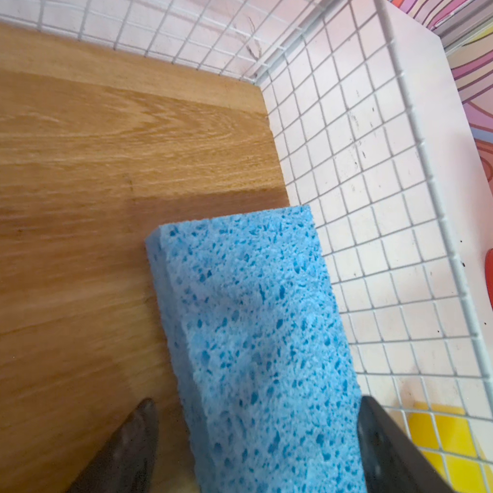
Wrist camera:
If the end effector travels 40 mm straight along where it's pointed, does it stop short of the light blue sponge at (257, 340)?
Nope

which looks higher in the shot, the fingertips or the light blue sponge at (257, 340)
The light blue sponge at (257, 340)

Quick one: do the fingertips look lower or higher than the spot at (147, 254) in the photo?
Lower

